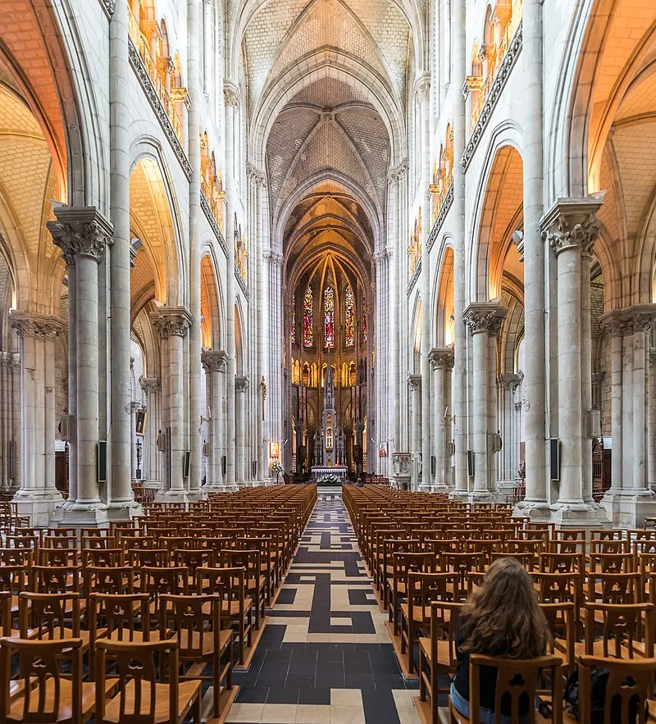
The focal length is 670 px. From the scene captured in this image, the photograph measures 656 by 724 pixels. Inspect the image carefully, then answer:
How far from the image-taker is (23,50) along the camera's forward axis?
40.0 feet

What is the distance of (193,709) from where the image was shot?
16.2ft

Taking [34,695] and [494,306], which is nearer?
[34,695]

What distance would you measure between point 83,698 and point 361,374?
213 feet

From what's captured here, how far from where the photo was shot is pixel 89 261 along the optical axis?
12.9m

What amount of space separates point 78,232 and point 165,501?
988cm

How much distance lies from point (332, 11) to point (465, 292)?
23.5m

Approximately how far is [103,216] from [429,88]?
73.9 feet

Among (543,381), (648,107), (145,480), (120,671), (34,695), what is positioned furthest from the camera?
(145,480)

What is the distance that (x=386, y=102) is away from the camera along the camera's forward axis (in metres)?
39.5

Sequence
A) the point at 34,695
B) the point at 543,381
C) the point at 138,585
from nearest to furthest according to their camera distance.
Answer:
the point at 34,695 → the point at 138,585 → the point at 543,381

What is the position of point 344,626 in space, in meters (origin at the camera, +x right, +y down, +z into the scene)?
(0.19, 3.05, 7.73)

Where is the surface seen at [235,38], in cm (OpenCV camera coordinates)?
(-439, -1538, 3192)

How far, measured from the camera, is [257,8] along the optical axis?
3328 centimetres

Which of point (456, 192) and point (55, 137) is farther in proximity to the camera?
point (456, 192)

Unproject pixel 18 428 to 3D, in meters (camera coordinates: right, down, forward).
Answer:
(-13.09, 2.81, 28.34)

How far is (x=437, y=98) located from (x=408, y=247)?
1063cm

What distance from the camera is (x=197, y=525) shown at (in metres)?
10.6

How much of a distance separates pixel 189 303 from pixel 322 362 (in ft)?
164

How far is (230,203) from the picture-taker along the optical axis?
100ft

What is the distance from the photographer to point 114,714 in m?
3.74

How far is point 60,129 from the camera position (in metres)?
13.7

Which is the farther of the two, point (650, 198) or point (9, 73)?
point (650, 198)
